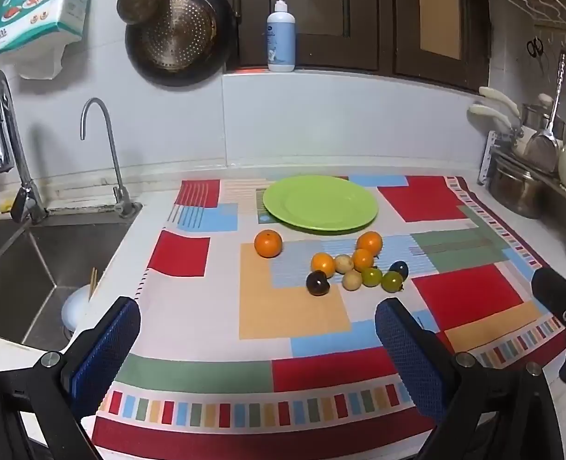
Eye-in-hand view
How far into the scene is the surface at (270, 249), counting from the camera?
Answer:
390 mm
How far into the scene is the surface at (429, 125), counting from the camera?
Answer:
593 mm
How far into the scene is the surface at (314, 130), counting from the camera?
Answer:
578 mm
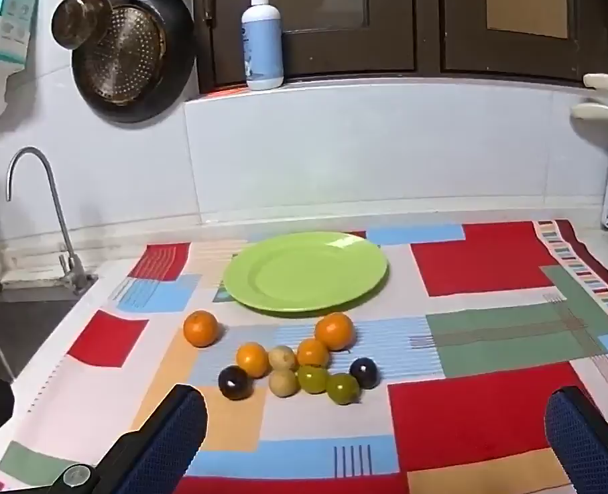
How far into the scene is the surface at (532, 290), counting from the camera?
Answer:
453 mm
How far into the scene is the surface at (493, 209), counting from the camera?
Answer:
603 mm
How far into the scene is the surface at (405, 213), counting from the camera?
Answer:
620 mm
